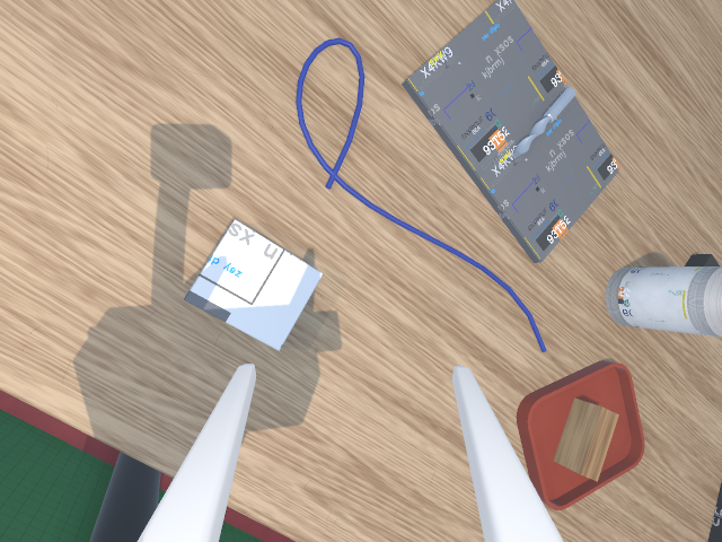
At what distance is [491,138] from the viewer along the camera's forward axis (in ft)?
1.374

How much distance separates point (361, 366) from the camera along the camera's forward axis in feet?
1.258

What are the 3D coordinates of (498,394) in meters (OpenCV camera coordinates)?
(0.129, 0.116, 0.433)

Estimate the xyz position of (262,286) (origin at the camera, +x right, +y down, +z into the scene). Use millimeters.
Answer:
(-70, 11, 328)

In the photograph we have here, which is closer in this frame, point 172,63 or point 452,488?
point 172,63

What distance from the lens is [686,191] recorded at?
0.530 meters

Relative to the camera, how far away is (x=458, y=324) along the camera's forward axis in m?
0.418

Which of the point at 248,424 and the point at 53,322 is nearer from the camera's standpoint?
the point at 53,322

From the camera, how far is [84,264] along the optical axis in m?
0.311

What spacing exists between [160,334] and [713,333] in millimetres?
453

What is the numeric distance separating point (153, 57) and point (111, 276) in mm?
157

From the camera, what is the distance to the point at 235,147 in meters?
0.347

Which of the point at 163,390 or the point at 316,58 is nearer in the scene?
the point at 163,390

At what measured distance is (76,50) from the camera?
31.0 cm

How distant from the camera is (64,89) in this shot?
0.307 metres

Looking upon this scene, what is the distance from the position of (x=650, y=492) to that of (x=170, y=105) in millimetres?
606

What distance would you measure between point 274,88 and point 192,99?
62mm
